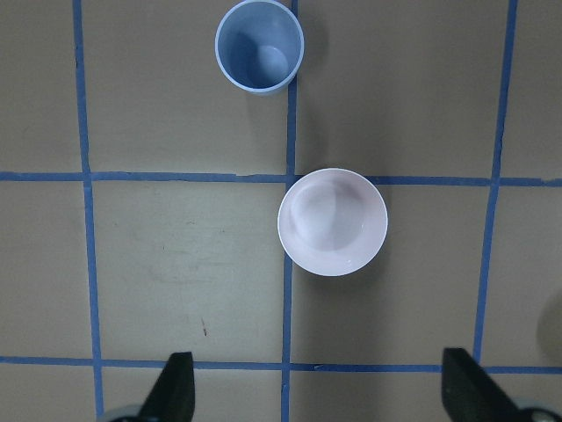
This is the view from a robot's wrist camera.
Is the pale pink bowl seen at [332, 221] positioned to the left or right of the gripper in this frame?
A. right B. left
A
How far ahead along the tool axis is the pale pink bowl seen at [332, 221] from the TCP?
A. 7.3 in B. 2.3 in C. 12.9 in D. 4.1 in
C
